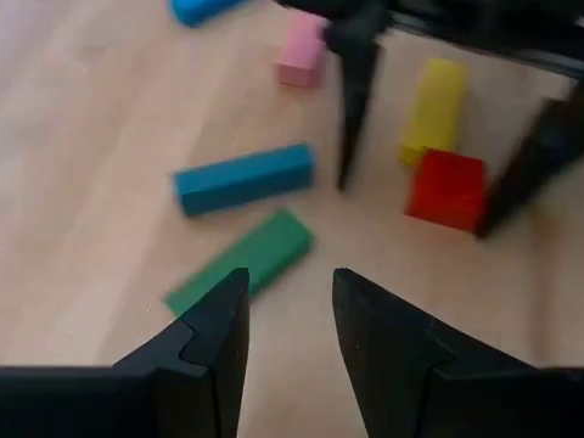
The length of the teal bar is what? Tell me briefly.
I make the teal bar about 7.1 cm.
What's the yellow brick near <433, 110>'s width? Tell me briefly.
Maybe 2.7 cm.
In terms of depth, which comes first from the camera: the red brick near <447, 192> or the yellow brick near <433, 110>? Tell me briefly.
Closer: the red brick
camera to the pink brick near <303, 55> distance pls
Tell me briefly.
Close to 24.8 cm.
